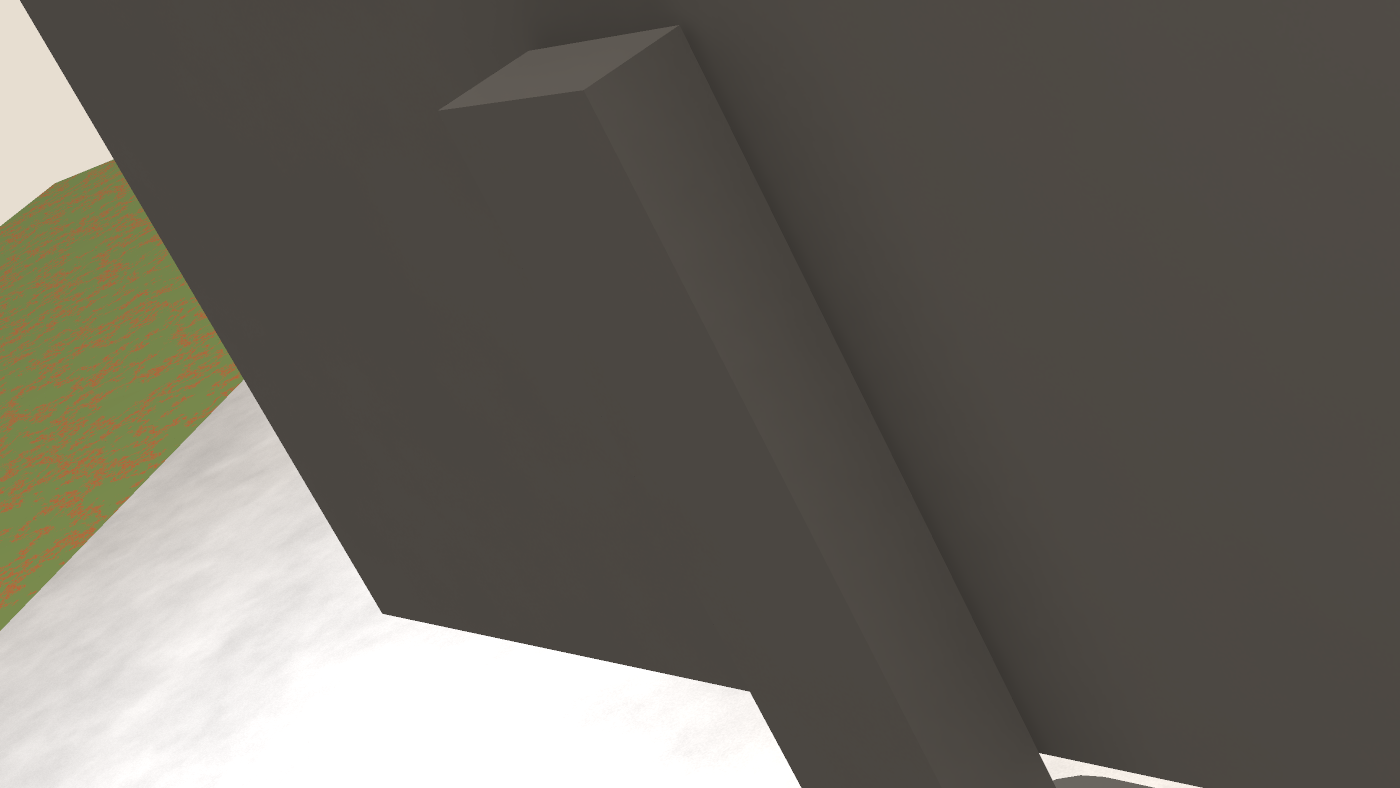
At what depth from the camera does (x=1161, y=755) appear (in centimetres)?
48.8

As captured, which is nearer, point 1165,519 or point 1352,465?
point 1352,465

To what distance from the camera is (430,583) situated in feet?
2.37

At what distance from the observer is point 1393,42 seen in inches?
13.43

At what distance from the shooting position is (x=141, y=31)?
64.7cm

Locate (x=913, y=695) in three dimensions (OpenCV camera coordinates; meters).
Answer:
(0.043, 0.061, 0.499)

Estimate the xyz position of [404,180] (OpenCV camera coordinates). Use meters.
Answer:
(-0.070, -0.051, 0.586)

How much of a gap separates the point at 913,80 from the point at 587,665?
1.752 feet

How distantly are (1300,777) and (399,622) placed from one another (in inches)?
25.29

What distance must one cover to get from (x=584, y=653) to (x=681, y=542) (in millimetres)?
150

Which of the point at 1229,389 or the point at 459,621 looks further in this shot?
the point at 459,621

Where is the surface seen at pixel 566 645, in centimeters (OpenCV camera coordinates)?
(-3.6, 6.9, 67.5)

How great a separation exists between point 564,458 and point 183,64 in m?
0.15

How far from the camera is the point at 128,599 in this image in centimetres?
124.9

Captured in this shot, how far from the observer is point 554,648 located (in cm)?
68.2

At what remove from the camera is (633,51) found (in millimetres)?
460

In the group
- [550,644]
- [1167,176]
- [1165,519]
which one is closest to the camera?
[1167,176]

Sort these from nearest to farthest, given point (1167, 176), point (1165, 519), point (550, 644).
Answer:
point (1167, 176) < point (1165, 519) < point (550, 644)

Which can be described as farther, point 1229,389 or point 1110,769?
point 1110,769

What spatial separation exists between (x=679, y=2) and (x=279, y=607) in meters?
0.72

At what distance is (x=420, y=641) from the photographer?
1.02m

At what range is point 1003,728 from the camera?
0.51 meters

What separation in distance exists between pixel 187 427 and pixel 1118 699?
376.0 cm
